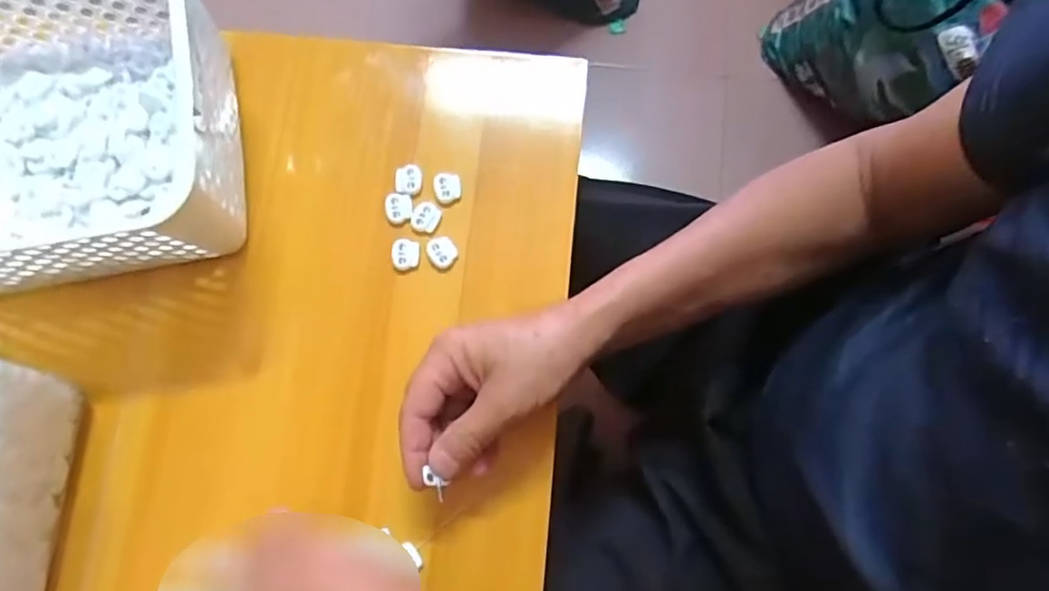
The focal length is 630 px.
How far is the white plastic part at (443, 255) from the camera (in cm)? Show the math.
Edge pixels: (442, 236), (442, 270)
True size ≈ 2.4 cm
Size in pixels = 270 - 236 = 34 px
Depth = focal length · true size / size in pixels = 630 · 2.4 / 34 = 44.5 cm
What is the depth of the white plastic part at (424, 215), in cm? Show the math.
Edge pixels: (426, 201), (426, 233)
True size ≈ 2.3 cm
Size in pixels = 233 - 201 = 32 px
Depth = focal length · true size / size in pixels = 630 · 2.3 / 32 = 45.3 cm
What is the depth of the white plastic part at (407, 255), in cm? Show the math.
Edge pixels: (405, 238), (405, 272)
True size ≈ 2.4 cm
Size in pixels = 272 - 238 = 34 px
Depth = focal length · true size / size in pixels = 630 · 2.4 / 34 = 44.5 cm
